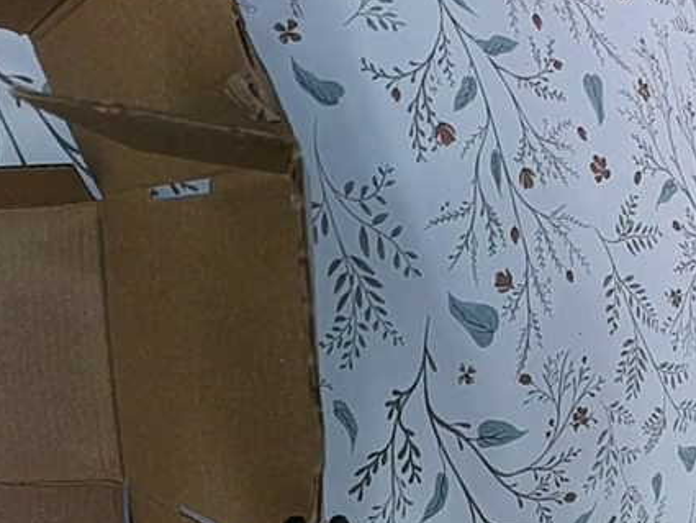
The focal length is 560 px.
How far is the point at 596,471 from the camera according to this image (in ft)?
0.970

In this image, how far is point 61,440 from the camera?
0.184m

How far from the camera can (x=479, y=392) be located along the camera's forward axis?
263 mm

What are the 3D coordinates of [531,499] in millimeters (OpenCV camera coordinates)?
(101, 129, 275)

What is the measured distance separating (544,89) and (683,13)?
7.88 inches

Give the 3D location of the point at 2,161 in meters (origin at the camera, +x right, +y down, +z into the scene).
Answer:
(-0.134, -0.039, 0.186)

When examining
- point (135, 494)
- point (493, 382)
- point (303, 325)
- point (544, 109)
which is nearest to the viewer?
point (303, 325)

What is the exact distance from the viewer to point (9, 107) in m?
0.187

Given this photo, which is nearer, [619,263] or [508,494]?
[508,494]

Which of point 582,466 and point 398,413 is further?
point 582,466

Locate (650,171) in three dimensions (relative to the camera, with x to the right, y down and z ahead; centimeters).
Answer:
(19.7, -5.7, 32.4)

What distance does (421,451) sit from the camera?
250mm

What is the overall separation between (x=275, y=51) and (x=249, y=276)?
13.5cm

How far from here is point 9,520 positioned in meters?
0.173

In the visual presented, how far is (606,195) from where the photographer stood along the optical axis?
0.304 m

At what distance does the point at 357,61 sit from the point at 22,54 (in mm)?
148

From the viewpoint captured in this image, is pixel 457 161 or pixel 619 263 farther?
pixel 619 263

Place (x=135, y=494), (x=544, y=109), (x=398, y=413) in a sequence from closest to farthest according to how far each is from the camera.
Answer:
(x=135, y=494), (x=398, y=413), (x=544, y=109)

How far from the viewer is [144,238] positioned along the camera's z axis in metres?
0.168

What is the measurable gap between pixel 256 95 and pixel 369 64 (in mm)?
131

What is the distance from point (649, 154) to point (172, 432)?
32.2 cm

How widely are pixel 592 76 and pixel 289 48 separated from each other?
0.626 ft

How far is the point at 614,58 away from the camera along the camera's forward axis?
31.8 cm
